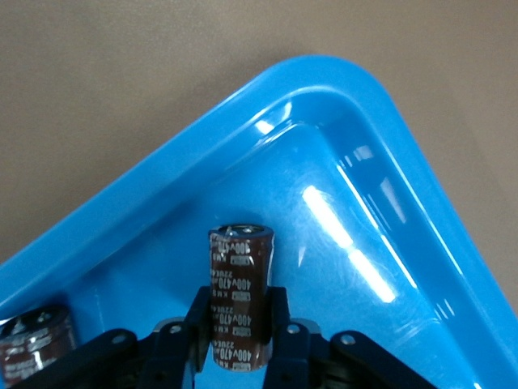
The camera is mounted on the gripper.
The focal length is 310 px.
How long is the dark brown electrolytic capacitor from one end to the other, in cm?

6.4

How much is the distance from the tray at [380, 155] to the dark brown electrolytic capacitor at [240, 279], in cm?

7.6

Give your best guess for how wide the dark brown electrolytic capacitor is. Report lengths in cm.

2.4

